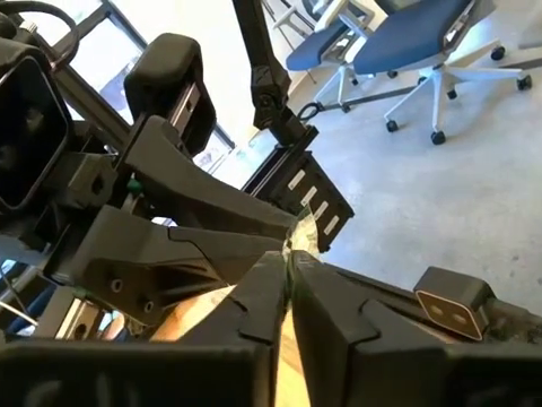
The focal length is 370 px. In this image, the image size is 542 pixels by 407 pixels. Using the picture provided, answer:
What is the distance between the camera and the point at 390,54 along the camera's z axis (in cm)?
193.3

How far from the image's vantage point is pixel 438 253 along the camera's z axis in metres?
1.505

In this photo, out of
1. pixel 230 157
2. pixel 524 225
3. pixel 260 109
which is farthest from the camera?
pixel 230 157

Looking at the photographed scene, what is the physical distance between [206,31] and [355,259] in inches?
103.44

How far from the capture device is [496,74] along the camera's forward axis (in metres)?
2.044

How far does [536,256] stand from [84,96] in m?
1.413

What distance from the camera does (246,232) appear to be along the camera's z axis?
15.0 centimetres

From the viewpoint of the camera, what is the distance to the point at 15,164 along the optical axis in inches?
5.01

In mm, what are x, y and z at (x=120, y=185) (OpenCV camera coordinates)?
(-69, -8, 162)

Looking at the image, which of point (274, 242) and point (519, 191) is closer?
point (274, 242)

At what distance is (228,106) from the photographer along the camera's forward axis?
3.539 m

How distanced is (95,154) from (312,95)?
153.15 inches

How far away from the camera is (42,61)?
12.9cm

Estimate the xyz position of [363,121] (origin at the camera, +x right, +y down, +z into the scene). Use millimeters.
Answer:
(670, -603, 2762)

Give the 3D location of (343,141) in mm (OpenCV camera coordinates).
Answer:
(524, -450, 2732)

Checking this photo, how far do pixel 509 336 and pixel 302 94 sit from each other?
4.016 m

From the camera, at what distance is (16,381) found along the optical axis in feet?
0.111

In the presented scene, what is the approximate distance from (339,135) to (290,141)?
221.6 centimetres

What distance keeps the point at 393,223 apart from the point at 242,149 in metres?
2.136

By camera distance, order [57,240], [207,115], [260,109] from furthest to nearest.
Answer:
[260,109]
[207,115]
[57,240]

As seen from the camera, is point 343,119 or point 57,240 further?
point 343,119

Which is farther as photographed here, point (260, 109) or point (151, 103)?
point (260, 109)

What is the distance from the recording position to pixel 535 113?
174.9 cm
